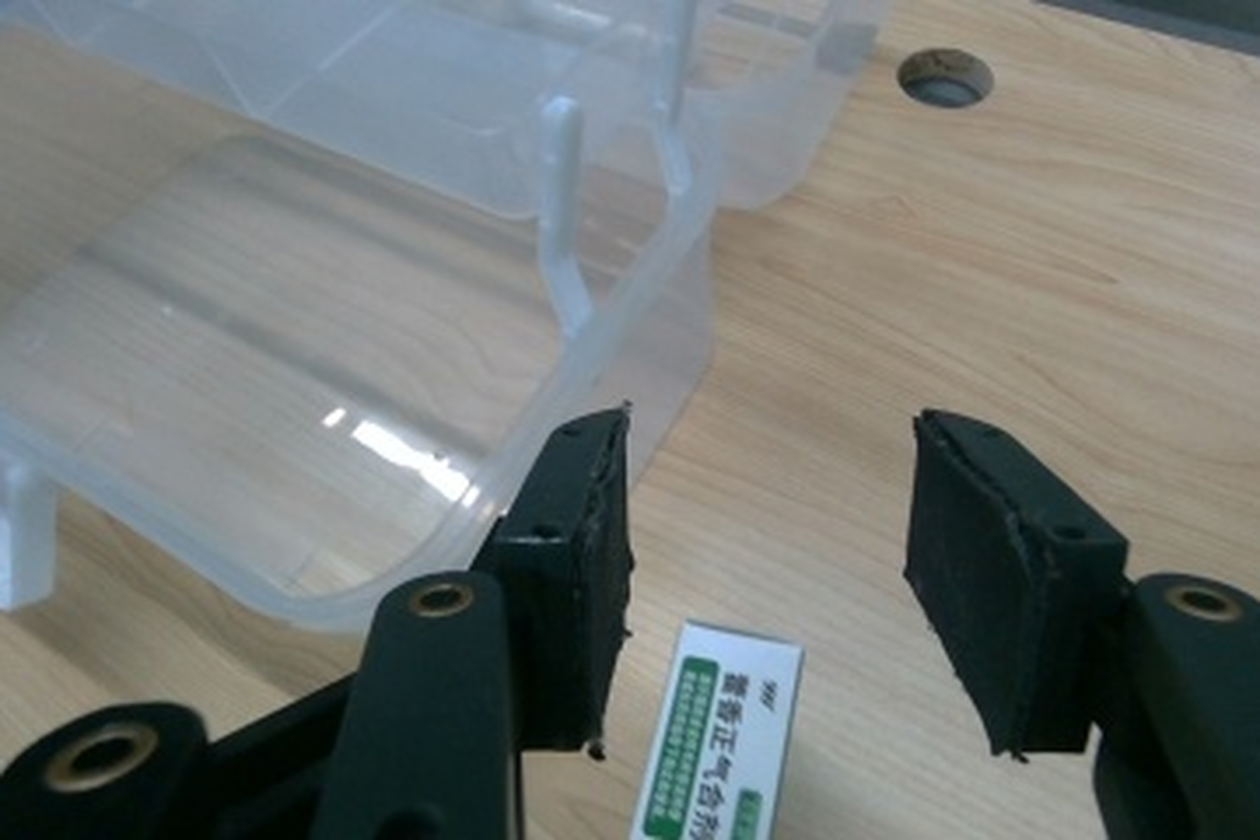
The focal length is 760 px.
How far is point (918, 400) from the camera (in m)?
0.30
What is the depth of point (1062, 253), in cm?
33.6
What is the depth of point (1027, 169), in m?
0.36
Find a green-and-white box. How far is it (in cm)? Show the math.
Pixel: (708, 792)
Edge pixels: (659, 729), (786, 755)
Apparent size = √((786 - 659)² + (755 - 729)²) = 130 px
Physical size ≈ 2.7 cm
Distance = focal length × physical size / apparent size = 760 × 2.7 / 130 = 15.8 cm
